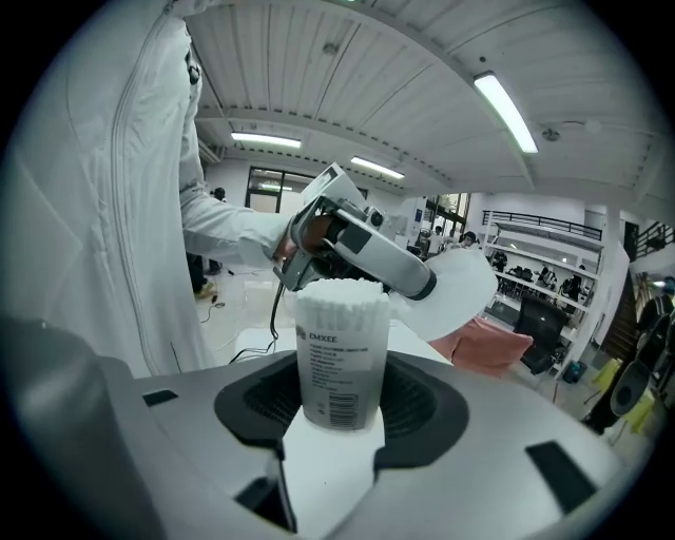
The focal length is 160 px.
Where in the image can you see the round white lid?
[464, 284]

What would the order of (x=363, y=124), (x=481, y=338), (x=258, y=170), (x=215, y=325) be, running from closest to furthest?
(x=481, y=338), (x=215, y=325), (x=363, y=124), (x=258, y=170)

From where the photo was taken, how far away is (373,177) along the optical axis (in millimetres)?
4640

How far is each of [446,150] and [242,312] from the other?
14.096 feet

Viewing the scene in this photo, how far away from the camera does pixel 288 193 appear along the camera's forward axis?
14.409 ft

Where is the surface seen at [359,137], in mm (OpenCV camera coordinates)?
(321, -2500, 2425)

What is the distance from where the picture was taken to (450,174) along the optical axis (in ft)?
9.856

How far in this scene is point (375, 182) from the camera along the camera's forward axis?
15.732ft

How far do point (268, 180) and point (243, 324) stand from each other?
4.220 metres

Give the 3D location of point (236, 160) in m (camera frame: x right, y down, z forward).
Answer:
(-3.053, -3.273, 3.601)

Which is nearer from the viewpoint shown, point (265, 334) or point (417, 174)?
point (265, 334)

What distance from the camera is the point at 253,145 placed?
3.107 meters

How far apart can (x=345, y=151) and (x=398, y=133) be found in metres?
1.446

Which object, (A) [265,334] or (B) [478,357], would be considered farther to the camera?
(B) [478,357]

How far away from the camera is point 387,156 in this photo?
8.976 feet

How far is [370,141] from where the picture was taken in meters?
2.506

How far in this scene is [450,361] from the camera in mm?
802

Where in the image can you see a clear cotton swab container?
[341,354]

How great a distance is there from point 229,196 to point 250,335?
17.176 ft
